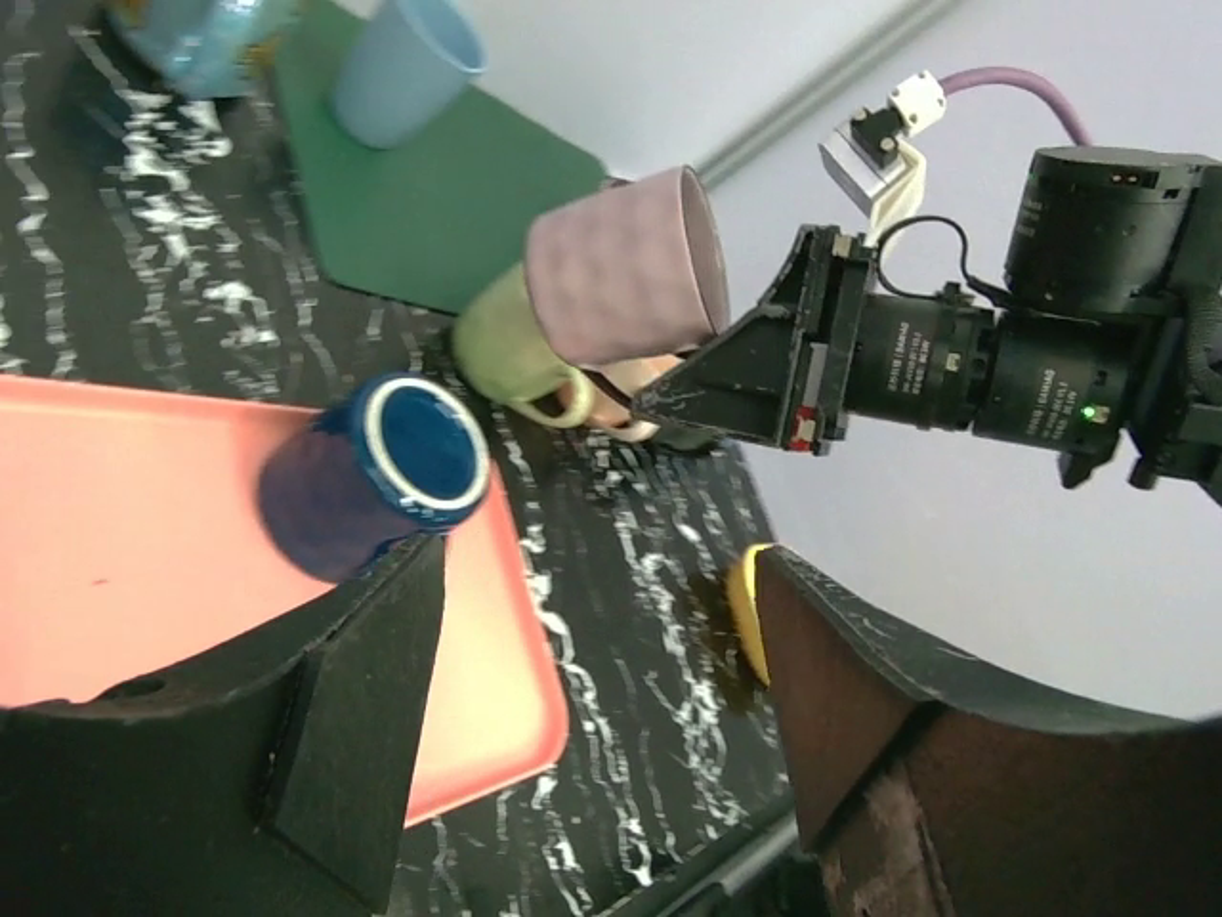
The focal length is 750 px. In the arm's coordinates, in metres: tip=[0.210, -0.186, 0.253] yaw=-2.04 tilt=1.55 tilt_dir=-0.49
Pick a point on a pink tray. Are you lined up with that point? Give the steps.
Pink tray: at (138, 562)
Going straight down, the gripper lands at: (132, 788)
Gap right in the image ≈ -0.032 m
Gap up in the image ≈ 0.085 m
Image right, in the arm's axes = (cos(yaw), sin(yaw)) = (cos(-2.04), sin(-2.04)) = (-0.452, -0.892)
Image up, in the arm's axes = (-sin(yaw), cos(yaw)) = (0.892, -0.452)
Move = gap right × image right + gap up × image up = -0.032 × (-0.452, -0.892) + 0.085 × (0.892, -0.452) = (0.090, -0.010) m
New position = tip + move = (0.210, -0.186) + (0.090, -0.010) = (0.300, -0.196) m
Length of the move = √(0.090² + (-0.010)²) = 0.091 m
Lined up (within 0.02 m)? 0.091 ≥ 0.02, so no
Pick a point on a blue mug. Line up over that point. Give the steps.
Blue mug: at (392, 467)
Going straight down, the gripper lands at: (132, 788)
Gap right in the image ≈ 0.030 m
Gap up in the image ≈ 0.129 m
Image right, in the arm's axes = (cos(yaw), sin(yaw)) = (cos(-2.04), sin(-2.04)) = (-0.452, -0.892)
Image up, in the arm's axes = (-sin(yaw), cos(yaw)) = (0.892, -0.452)
Move = gap right × image right + gap up × image up = 0.030 × (-0.452, -0.892) + 0.129 × (0.892, -0.452) = (0.102, -0.085) m
New position = tip + move = (0.210, -0.186) + (0.102, -0.085) = (0.312, -0.271) m
Length of the move = √(0.102² + (-0.085)²) = 0.133 m
Already lined up (within 0.02 m)? 0.133 ≥ 0.02, so no
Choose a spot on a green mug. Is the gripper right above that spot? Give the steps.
Green mug: at (506, 362)
Going straight down, the gripper lands at: (132, 788)
Gap right in the image ≈ 0.118 m
Gap up in the image ≈ 0.299 m
Image right, in the arm's axes = (cos(yaw), sin(yaw)) = (cos(-2.04), sin(-2.04)) = (-0.452, -0.892)
Image up, in the arm's axes = (-sin(yaw), cos(yaw)) = (0.892, -0.452)
Move = gap right × image right + gap up × image up = 0.118 × (-0.452, -0.892) + 0.299 × (0.892, -0.452) = (0.213, -0.240) m
New position = tip + move = (0.210, -0.186) + (0.213, -0.240) = (0.423, -0.426) m
Length of the move = √(0.213² + (-0.240)²) = 0.321 m
Lined up (within 0.02 m)? 0.321 ≥ 0.02, so no
